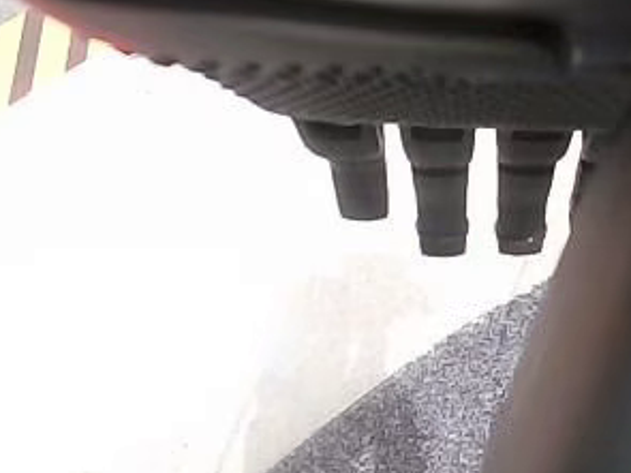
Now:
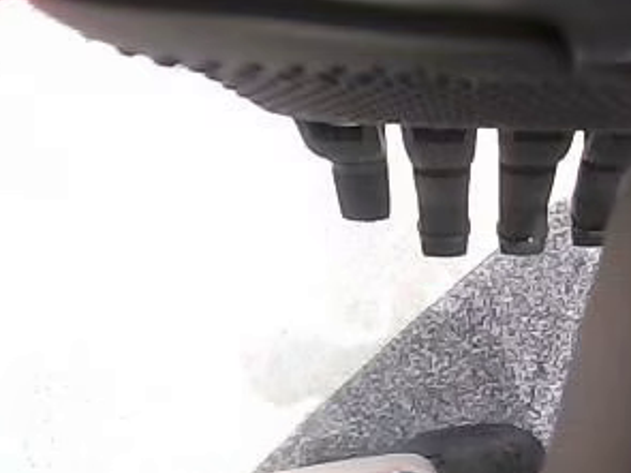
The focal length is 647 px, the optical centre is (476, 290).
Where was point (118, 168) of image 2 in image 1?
[49, 287]
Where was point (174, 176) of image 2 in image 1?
[99, 297]
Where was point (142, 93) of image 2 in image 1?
[80, 221]
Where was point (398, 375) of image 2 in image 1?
out of view
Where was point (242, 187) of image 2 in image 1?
[161, 308]
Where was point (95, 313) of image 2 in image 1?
[9, 421]
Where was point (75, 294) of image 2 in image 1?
out of view
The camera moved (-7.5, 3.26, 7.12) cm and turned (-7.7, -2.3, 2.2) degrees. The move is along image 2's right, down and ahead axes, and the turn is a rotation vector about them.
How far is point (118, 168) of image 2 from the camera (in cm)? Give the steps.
Same point in image 1: (49, 287)
Lens distortion: small
With the camera's turn undone = (49, 287) rotated by (7.7, 2.3, -2.2) degrees = (81, 216)
Shift in y = 216 - 168 = 48 px
Pixels from centre = 216 - 290 = -74 px
Depth = (focal length * move down - pixels from centre * move ahead) / shift = (647 * 3.26 - (-74) * 7.12) / 48 = (2109.22 - (-526.88)) / 48 = 2636.1 / 48 = 54.9 cm
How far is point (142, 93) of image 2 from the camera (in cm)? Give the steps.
Same point in image 1: (80, 221)
Lens distortion: small
With the camera's turn undone = (80, 221) rotated by (7.7, 2.3, -2.2) degrees = (103, 149)
Shift in y = 149 - 93 = 56 px
Pixels from centre = 149 - 290 = -141 px
Depth = (focal length * move down - pixels from centre * move ahead) / shift = (647 * 3.26 - (-141) * 7.12) / 56 = (2109.22 - (-1003.92)) / 56 = 3113.14 / 56 = 55.6 cm
